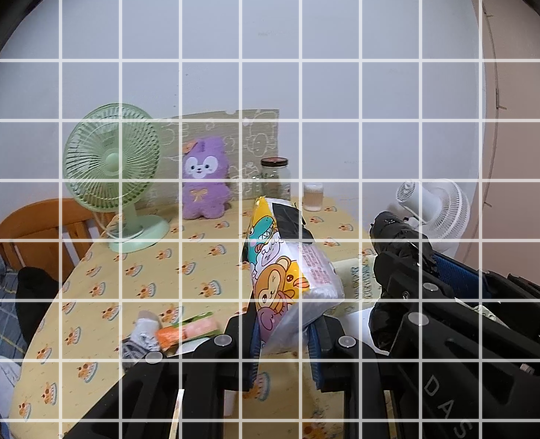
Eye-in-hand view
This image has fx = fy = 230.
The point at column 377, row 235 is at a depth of 14.3 cm.
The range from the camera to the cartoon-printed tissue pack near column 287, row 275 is 8.3 cm.
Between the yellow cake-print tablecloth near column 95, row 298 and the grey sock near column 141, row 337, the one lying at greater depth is the yellow cake-print tablecloth.
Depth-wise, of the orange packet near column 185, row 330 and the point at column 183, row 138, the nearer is the orange packet near column 185, row 330.
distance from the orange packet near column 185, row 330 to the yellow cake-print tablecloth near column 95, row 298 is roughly 24.7 cm
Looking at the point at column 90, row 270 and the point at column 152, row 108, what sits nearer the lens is the point at column 90, row 270.
